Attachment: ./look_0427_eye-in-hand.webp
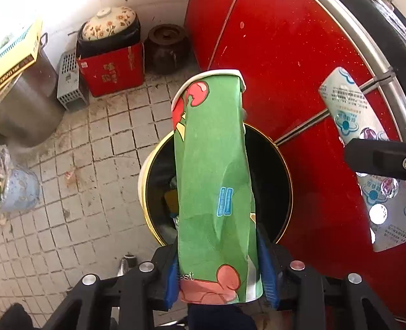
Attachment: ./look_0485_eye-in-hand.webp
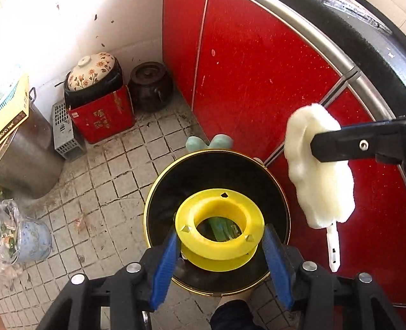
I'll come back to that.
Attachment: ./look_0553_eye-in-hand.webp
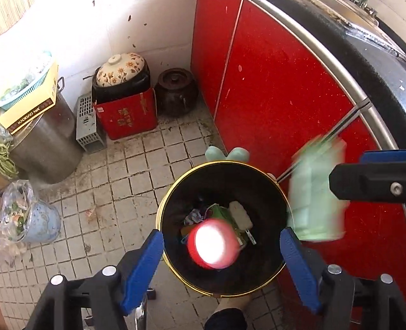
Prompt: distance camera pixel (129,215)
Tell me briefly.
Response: Around 815mm.

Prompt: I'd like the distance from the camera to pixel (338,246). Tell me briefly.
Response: 299mm.

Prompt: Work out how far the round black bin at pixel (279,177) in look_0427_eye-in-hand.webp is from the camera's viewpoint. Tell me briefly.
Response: About 345mm.

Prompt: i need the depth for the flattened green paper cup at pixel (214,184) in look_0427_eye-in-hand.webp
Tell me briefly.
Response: The camera is 93mm from the flattened green paper cup at pixel (214,184) in look_0427_eye-in-hand.webp.

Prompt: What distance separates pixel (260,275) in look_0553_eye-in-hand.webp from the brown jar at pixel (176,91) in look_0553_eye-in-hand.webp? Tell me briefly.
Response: My estimate is 816mm.

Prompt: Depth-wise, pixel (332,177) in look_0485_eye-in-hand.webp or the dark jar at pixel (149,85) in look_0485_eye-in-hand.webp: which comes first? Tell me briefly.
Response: The nearer one is pixel (332,177) in look_0485_eye-in-hand.webp.

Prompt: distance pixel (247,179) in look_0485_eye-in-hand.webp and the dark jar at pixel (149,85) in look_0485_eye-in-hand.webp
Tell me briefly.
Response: I get 668mm.

